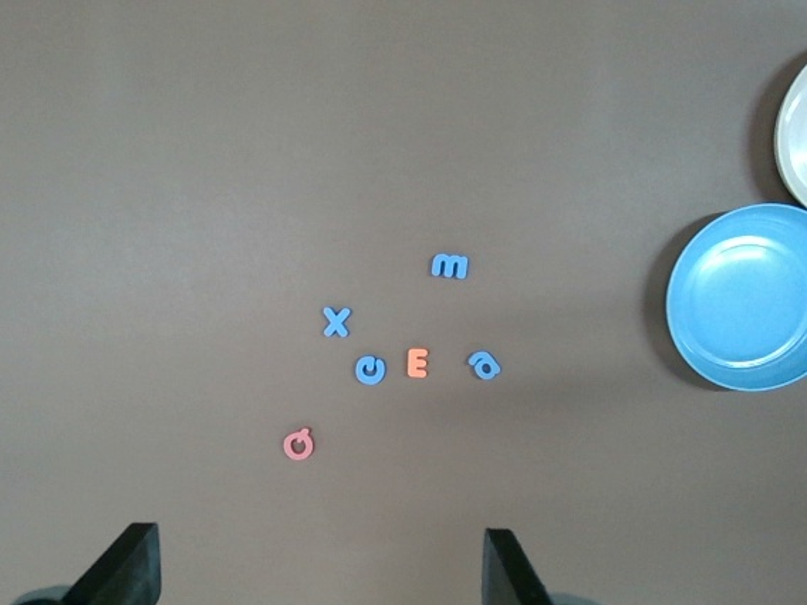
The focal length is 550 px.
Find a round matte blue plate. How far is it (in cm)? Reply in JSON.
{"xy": [736, 304], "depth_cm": 60.0}
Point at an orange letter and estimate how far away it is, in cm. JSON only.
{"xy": [416, 361], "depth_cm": 61.0}
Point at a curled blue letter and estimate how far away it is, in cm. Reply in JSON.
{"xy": [486, 368], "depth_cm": 61.5}
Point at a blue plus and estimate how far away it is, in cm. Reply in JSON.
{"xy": [334, 318], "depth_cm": 61.0}
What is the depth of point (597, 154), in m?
0.588
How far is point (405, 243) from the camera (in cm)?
60.2
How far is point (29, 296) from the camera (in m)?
0.614
